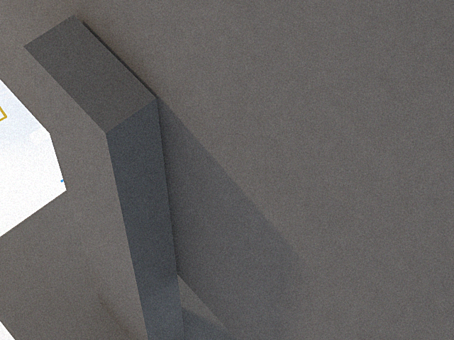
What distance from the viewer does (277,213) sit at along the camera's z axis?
0.368 meters

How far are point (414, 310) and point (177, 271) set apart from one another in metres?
0.237

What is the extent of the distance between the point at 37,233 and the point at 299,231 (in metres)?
0.342

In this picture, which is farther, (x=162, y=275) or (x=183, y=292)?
(x=183, y=292)

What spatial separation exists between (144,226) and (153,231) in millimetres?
13

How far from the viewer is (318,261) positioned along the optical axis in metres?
0.363

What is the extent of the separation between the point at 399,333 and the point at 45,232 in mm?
371

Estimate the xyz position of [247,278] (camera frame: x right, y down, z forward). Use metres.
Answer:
(0.009, 0.048, 0.447)

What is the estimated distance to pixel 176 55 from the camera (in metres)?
0.355

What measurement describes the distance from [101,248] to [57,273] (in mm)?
131

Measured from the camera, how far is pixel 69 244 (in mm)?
663

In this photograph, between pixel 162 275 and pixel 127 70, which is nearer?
pixel 127 70

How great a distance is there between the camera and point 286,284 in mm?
408

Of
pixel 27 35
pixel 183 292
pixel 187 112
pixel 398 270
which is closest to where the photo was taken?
pixel 398 270

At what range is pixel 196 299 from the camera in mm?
642

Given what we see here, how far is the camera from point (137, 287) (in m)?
0.515

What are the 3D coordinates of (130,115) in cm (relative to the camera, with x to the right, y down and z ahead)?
(-3.8, -2.1, 39.1)

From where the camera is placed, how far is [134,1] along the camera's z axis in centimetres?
35.6

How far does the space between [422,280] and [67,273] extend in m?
0.386

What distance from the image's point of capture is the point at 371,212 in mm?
304

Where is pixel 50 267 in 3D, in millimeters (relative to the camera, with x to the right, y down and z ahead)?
(-115, 63, 654)

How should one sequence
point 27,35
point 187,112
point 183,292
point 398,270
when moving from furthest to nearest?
point 183,292 → point 27,35 → point 187,112 → point 398,270
